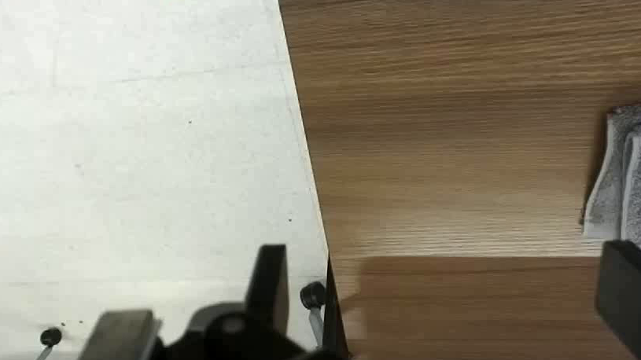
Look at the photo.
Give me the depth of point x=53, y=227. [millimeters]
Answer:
Looks like 1848 mm.
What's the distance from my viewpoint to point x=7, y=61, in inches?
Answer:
Looks like 61.4 in.
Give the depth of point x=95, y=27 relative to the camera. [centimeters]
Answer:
I'd say 145.5 cm.
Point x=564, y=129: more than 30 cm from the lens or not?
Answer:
yes
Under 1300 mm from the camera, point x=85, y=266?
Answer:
no
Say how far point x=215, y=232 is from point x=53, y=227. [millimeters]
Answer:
Close to 537 mm.
